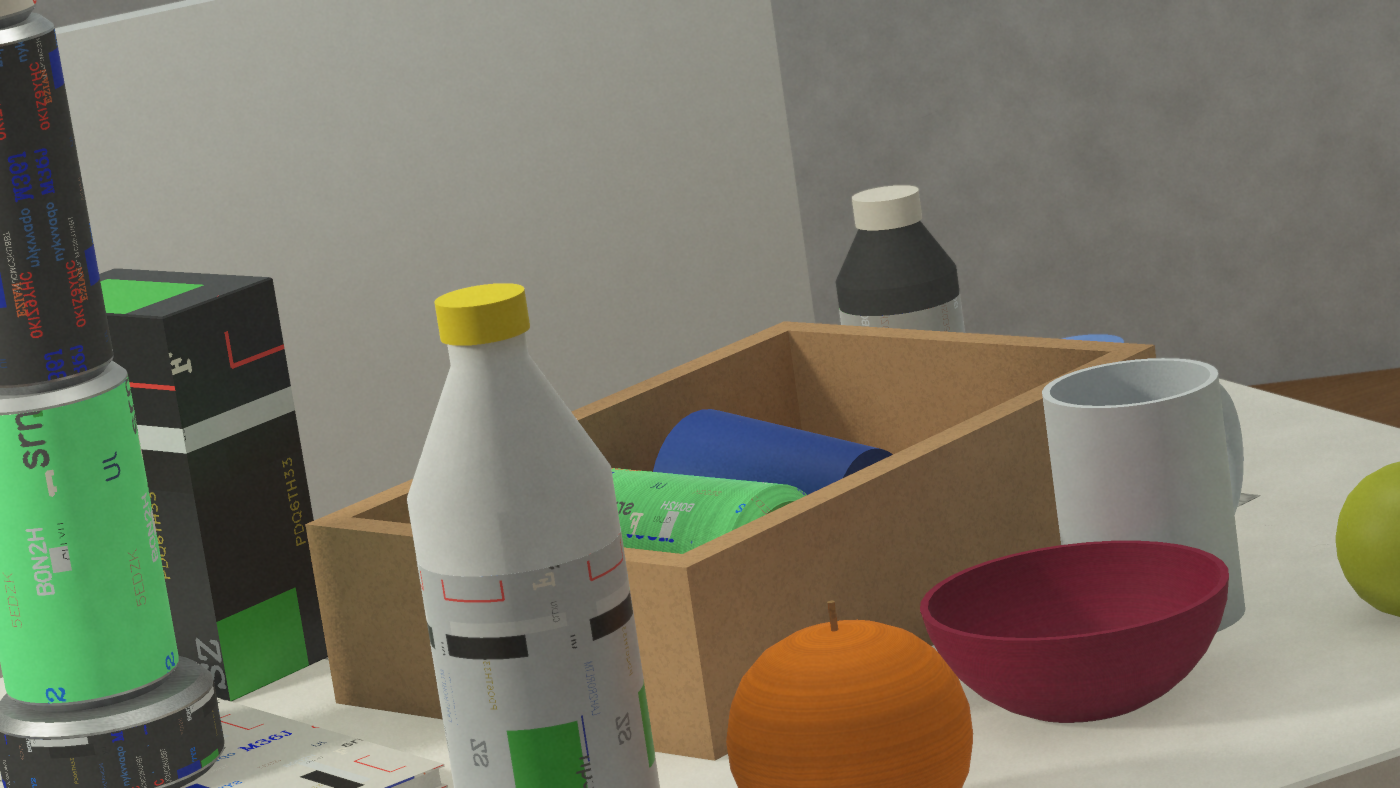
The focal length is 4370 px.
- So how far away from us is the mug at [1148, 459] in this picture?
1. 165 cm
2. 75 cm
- 1. 165 cm
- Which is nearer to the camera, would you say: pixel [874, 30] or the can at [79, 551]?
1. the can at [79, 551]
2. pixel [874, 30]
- 1. the can at [79, 551]
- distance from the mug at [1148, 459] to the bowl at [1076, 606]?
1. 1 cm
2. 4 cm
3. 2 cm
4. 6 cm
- 4. 6 cm
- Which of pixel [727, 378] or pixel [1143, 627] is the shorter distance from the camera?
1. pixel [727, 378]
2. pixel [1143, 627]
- 2. pixel [1143, 627]
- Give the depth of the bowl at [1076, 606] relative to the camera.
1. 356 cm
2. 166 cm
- 2. 166 cm
